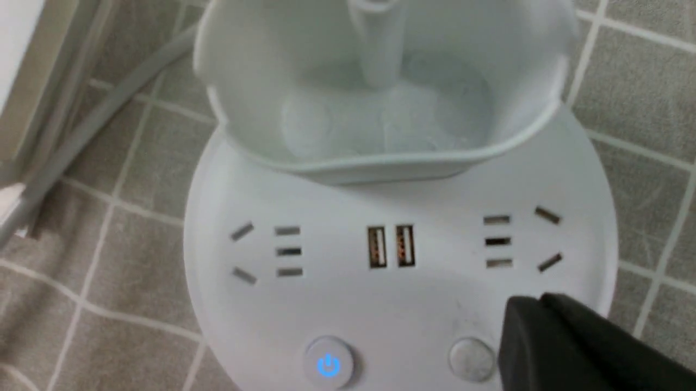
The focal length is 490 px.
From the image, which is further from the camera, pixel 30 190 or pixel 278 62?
pixel 30 190

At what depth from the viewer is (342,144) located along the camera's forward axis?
0.15 meters

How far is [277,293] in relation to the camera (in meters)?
0.15

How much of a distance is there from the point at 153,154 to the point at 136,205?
1.9cm

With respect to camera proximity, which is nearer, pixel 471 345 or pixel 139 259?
pixel 471 345

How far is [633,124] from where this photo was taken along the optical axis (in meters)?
0.17

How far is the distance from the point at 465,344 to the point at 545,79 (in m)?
0.08

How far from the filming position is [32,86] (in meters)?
0.15

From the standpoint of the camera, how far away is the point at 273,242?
15.0 cm

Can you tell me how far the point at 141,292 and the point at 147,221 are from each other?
26 mm

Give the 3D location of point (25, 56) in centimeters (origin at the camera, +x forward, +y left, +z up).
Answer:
(14.9, 10.0, 4.5)

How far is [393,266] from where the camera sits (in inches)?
5.82

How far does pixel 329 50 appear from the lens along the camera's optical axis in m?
0.14

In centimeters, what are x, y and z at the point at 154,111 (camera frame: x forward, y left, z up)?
(17.8, 7.3, 3.3)

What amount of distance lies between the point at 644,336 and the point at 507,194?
78 mm

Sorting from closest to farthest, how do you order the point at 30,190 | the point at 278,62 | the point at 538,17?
the point at 538,17, the point at 278,62, the point at 30,190

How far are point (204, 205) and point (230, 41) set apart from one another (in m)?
0.07

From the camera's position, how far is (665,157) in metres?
0.17

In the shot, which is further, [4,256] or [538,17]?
[4,256]

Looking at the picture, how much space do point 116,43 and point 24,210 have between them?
0.07 meters

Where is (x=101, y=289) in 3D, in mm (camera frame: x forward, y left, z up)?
(180, 93, -31)

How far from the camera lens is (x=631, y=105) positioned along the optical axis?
0.557ft

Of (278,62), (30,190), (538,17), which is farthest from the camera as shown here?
(30,190)
